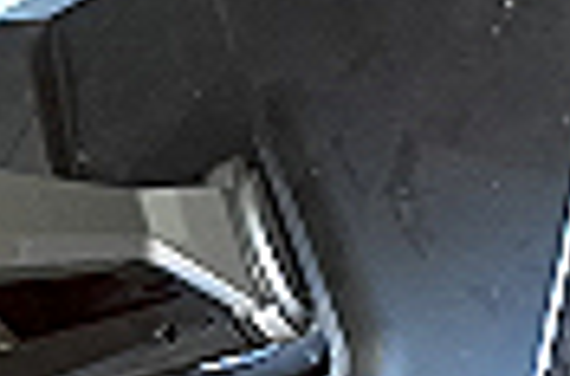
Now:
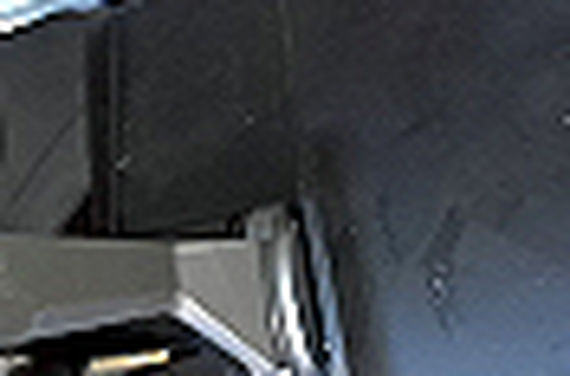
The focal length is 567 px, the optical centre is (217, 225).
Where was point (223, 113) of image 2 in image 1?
[172, 91]
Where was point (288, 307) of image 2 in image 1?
[262, 250]
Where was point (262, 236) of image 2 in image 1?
[225, 185]
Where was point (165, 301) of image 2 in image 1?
[135, 245]
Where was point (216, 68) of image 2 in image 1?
[159, 50]
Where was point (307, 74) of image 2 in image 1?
[245, 36]
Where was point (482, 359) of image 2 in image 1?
[457, 270]
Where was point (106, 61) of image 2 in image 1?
[51, 63]
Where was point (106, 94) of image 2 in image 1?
[56, 94]
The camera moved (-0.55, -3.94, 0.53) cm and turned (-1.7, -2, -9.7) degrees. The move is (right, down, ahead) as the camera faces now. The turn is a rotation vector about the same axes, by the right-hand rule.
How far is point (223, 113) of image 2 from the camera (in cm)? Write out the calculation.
Same point in image 1: (172, 91)
Lens distortion: small
Corrected for the turn = (172, 91) rotated by (1.7, 2, 9.7) degrees = (216, 69)
Disparity in y = 69 − 113 = -44 px
Pixels from centre = 69 − 225 = -156 px
Depth = (focal length × move down − pixels from centre × move ahead) ÷ disparity = (567 × (-3.94) − (-156) × 0.53) ÷ (-44) = (-2233.98 − (-82.68)) ÷ (-44) = -2151.3 ÷ (-44) = 48.9 cm
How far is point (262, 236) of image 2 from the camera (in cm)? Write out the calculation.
Same point in image 1: (225, 185)
Lens distortion: small
Corrected for the turn = (225, 185) rotated by (1.7, 2, 9.7) degrees = (253, 172)
Disparity in y = 172 − 236 = -64 px
Pixels from centre = 172 − 225 = -53 px
Depth = (focal length × move down − pixels from centre × move ahead) ÷ disparity = (567 × (-3.94) − (-53) × 0.53) ÷ (-64) = (-2233.98 − (-28.09)) ÷ (-64) = -2205.89 ÷ (-64) = 34.5 cm
